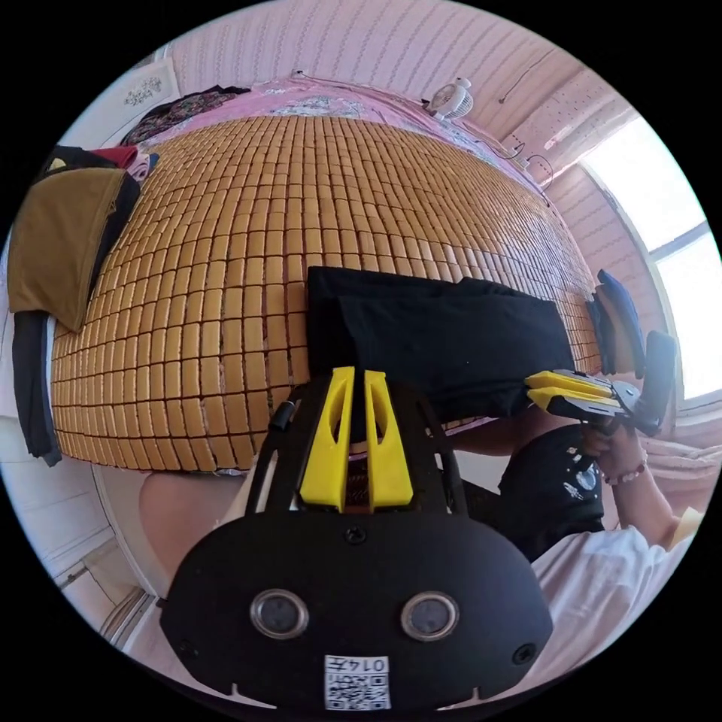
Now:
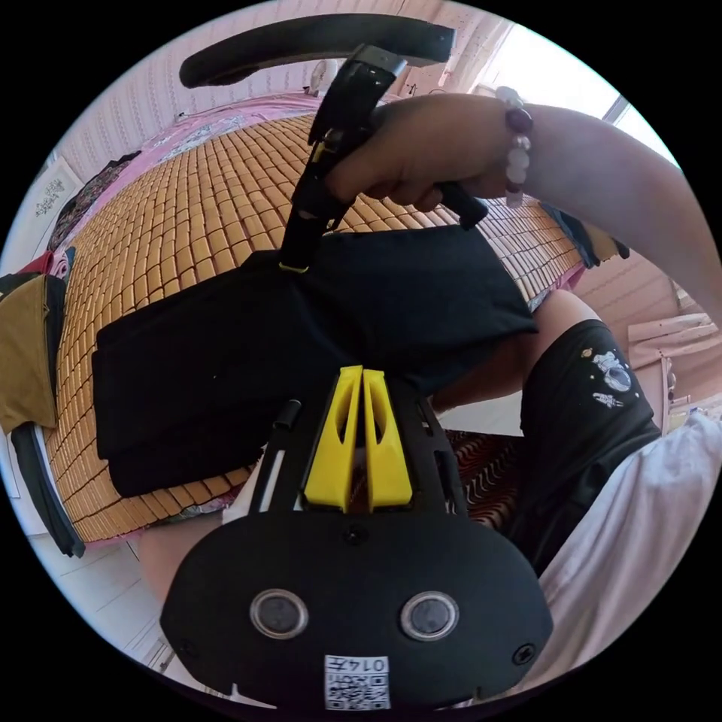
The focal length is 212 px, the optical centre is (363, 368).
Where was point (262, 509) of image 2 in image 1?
on the gripper
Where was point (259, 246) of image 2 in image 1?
[368, 267]
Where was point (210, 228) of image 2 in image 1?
[325, 223]
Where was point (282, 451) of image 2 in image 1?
on the gripper
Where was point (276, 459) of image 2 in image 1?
on the gripper
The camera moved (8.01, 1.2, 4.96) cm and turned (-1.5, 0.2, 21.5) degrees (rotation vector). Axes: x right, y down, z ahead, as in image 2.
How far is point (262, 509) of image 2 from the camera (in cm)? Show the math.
Match in image 1: it moves with the camera, so can't triangulate
Estimated depth: about 5.4 cm
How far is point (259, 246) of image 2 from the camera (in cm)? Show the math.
Match in image 1: (368, 267)
Lens distortion: too large to triangulate
Estimated depth: about 21.2 cm
